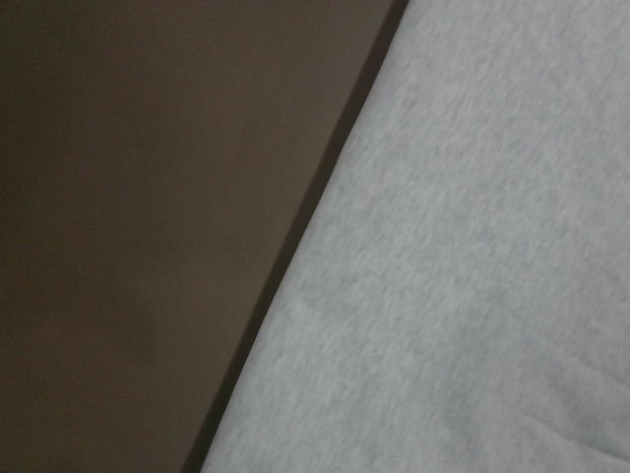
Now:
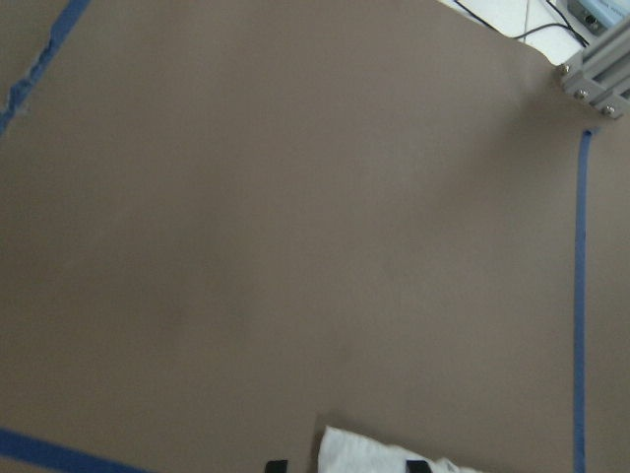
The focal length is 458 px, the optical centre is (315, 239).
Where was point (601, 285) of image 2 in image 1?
out of view
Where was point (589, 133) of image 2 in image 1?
out of view
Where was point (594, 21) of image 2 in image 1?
out of view
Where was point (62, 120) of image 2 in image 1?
out of view
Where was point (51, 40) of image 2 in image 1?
out of view
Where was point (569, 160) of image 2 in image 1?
out of view
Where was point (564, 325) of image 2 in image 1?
out of view
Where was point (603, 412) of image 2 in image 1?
out of view
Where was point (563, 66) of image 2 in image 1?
out of view
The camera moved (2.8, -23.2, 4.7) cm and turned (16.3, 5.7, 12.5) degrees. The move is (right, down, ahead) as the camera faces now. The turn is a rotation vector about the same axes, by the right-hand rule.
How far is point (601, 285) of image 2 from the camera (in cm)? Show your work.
Match in image 1: out of view, so can't triangulate
Depth by eye: about 35.9 cm
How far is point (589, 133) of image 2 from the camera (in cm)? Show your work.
Match in image 1: out of view, so can't triangulate
Depth by eye: about 41.5 cm
